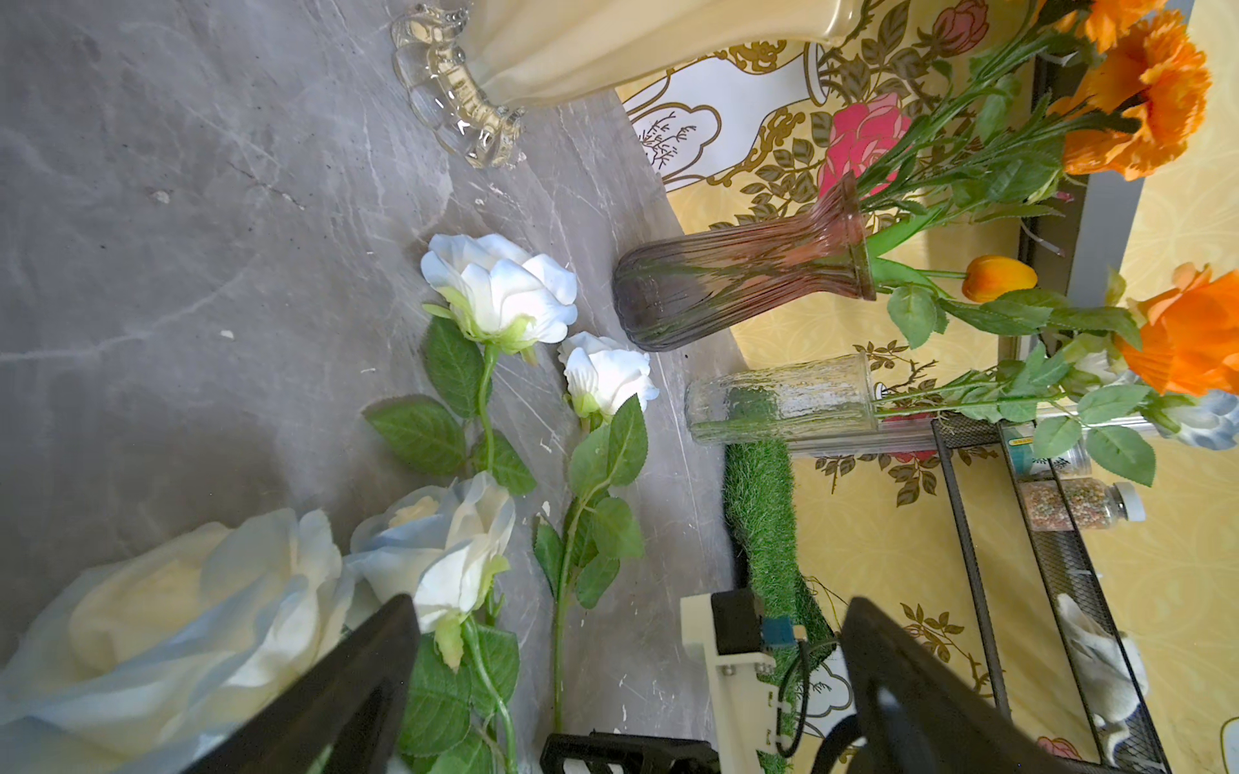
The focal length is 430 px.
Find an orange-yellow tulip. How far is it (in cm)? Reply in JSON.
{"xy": [1000, 275], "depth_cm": 32.7}
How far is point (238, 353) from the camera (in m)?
0.172
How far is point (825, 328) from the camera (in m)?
0.736
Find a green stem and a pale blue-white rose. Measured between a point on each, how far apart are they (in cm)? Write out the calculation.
Green stem: pixel (510, 732), depth ≈ 21.4 cm
Pale blue-white rose: pixel (510, 294), depth ≈ 23.3 cm
Gap in the image plane ≈ 20.7 cm
Depth gap = 23.3 - 21.4 = 1.9 cm
Distance = √(gap in the image plane² + depth gap²) = √(20.7² + 1.9²) = 20.8 cm
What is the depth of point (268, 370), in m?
0.180
